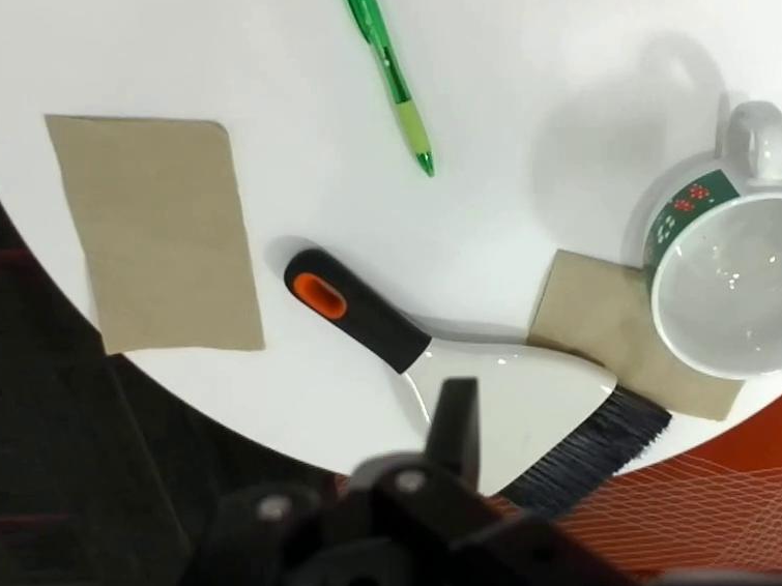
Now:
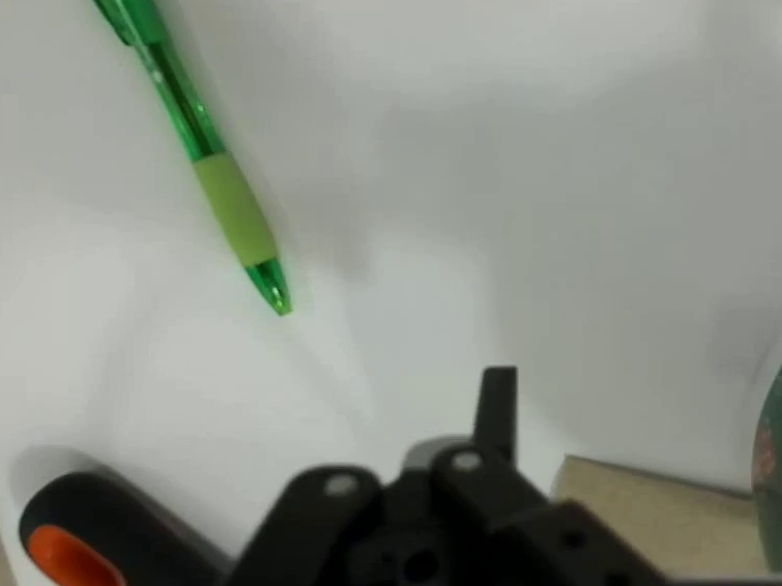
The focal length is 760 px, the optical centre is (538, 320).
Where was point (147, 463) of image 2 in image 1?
[344, 246]
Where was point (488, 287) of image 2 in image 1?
[529, 169]
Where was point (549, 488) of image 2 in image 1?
[548, 266]
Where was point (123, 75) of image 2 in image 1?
[362, 57]
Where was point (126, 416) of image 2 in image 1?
[336, 222]
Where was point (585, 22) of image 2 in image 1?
[587, 56]
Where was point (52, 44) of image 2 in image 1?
[327, 39]
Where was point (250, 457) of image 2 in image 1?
[399, 245]
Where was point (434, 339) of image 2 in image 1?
[500, 192]
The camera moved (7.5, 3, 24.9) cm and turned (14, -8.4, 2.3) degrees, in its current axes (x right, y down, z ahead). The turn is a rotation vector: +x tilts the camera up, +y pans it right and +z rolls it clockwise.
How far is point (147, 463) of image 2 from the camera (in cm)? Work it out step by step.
Same point in image 1: (344, 246)
Lens distortion: small
Corrected for the turn = (344, 246) rotated by (-14, 8.4, -2.3) degrees = (460, 438)
Shift in x = 460 - 147 = 313 px
Pixels from centre = 460 - 538 = -78 px
Depth = (focal length * move right - pixels from centre * move ahead) / shift = (760 * 7.5 - (-78) * 24.9) / 313 = (5700 - (-1942.2)) / 313 = 7642.2 / 313 = 24.4 cm
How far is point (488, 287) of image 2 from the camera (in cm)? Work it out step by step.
Same point in image 1: (529, 169)
Lens distortion: small
Corrected for the turn = (529, 169) rotated by (-14, 8.4, -2.3) degrees = (638, 355)
Shift in x = 638 - 488 = 150 px
Pixels from centre = 638 - 538 = 100 px
Depth = (focal length * move right - pixels from centre * move ahead) / shift = (760 * 7.5 - 100 * 24.9) / 150 = (5700 - 2490) / 150 = 3210 / 150 = 21.4 cm
